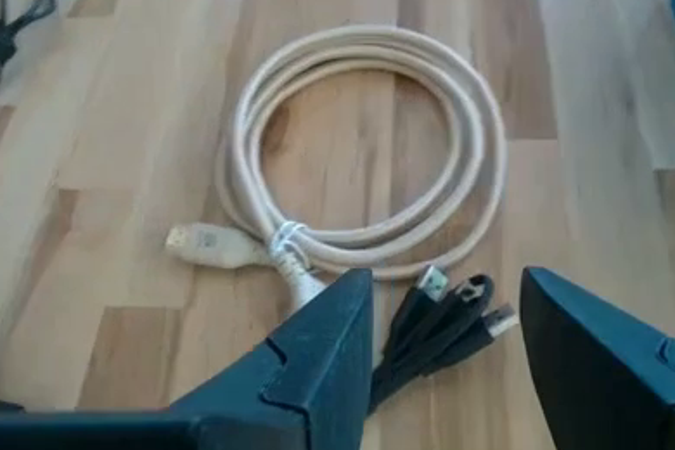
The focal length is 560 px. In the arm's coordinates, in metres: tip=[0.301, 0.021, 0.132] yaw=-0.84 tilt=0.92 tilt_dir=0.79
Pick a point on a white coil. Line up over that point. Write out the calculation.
White coil: at (366, 147)
Where the gripper would land: (455, 421)
Gap right in the image ≈ -0.041 m
Gap up in the image ≈ 0.137 m
Image right, in the arm's axes = (cos(yaw), sin(yaw)) = (cos(-0.84), sin(-0.84)) = (0.667, -0.745)
Image up, in the arm's axes = (-sin(yaw), cos(yaw)) = (0.745, 0.667)
Move = gap right × image right + gap up × image up = -0.041 × (0.667, -0.745) + 0.137 × (0.745, 0.667) = (0.075, 0.122) m
New position = tip + move = (0.301, 0.021) + (0.075, 0.122) = (0.376, 0.143) m
Distance to move = √(0.075² + 0.122²) = 0.143 m
Lined up to begin with (within 0.02 m)? 0.143 ≥ 0.02, so no
